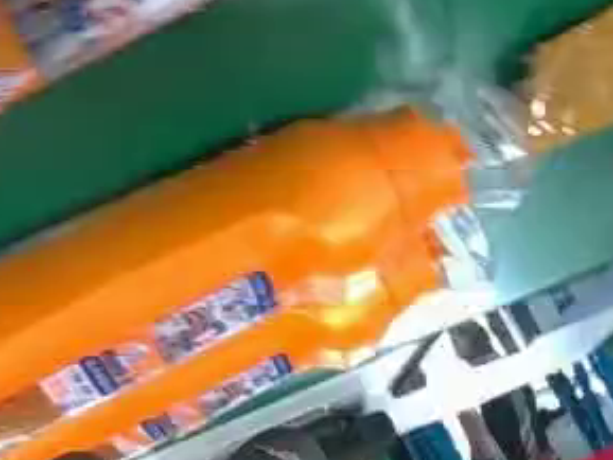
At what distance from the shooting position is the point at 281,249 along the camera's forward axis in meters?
0.349

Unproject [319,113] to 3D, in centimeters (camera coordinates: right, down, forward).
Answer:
(0.3, -4.7, 38.1)

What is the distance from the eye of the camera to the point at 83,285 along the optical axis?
0.327 metres

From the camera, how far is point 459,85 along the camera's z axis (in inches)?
15.12

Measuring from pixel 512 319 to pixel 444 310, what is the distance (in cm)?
16.4

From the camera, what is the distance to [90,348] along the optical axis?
0.336 metres

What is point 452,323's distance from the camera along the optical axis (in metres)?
0.783

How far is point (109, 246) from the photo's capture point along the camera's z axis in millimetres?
335

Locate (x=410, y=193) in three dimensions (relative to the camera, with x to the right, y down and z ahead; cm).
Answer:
(3.7, -1.3, 36.7)

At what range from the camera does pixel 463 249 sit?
1.623 ft

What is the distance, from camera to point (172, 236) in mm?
337

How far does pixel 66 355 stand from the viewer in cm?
33.2

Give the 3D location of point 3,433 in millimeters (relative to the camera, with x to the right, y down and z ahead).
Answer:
(-120, 82, 349)
